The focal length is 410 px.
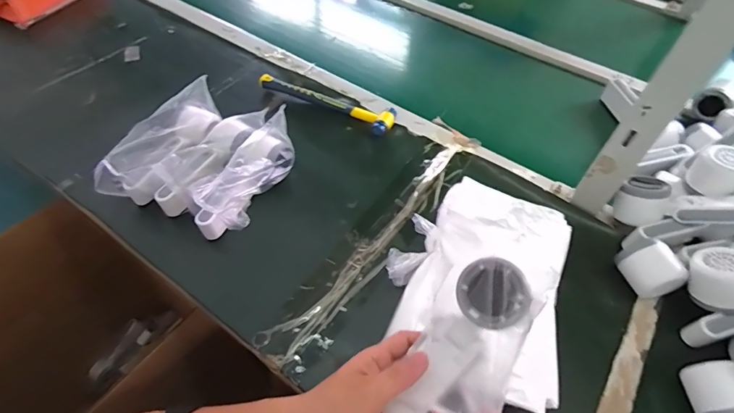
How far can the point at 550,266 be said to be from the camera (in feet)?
1.55

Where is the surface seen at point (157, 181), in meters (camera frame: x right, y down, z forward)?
(-0.280, -0.033, 0.549)

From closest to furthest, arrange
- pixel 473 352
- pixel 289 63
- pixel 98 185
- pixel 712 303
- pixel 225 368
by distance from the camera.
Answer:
pixel 473 352 < pixel 712 303 < pixel 98 185 < pixel 225 368 < pixel 289 63

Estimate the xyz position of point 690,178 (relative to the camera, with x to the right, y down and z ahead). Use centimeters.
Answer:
(41.9, -3.6, 53.3)

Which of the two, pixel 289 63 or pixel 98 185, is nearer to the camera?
pixel 98 185

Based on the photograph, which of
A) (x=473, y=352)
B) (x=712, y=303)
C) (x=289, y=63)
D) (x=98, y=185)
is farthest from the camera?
(x=289, y=63)

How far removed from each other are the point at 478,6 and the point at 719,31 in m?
1.57

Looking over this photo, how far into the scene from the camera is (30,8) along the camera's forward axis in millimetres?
834

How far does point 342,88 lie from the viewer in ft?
2.40

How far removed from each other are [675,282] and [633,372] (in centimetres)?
11.6

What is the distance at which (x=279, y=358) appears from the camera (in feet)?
1.49

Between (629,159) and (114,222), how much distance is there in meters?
0.66

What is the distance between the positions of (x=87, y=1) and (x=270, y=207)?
72.9 centimetres

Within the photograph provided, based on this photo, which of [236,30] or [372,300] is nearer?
[372,300]

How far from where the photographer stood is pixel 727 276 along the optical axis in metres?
0.44

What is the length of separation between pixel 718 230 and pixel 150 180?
0.74 meters

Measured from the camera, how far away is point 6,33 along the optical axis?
819 millimetres

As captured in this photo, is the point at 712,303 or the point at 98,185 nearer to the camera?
the point at 712,303

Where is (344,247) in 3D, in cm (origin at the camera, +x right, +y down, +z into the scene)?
(-3.0, 5.5, 55.1)

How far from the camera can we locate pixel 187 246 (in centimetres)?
55.5

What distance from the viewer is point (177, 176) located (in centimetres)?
54.6

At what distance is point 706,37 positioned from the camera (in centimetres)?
36.8

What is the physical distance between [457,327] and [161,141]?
18.17 inches
